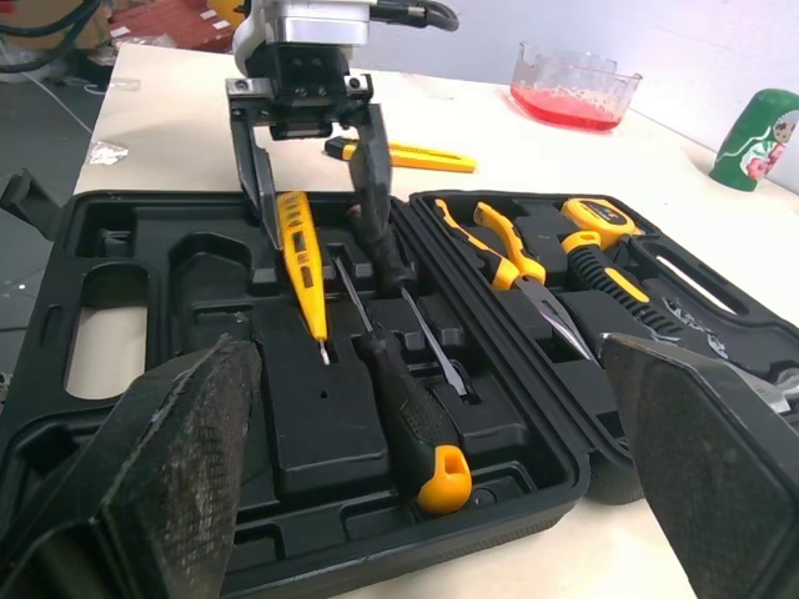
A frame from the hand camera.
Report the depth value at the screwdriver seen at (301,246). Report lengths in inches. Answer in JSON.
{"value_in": 10.0}

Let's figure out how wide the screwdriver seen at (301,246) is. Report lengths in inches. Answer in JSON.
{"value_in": 0.6}

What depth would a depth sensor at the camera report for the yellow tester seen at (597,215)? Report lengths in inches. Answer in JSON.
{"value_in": 14.0}

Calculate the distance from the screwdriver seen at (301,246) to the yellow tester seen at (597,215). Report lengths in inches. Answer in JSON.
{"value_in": 8.8}

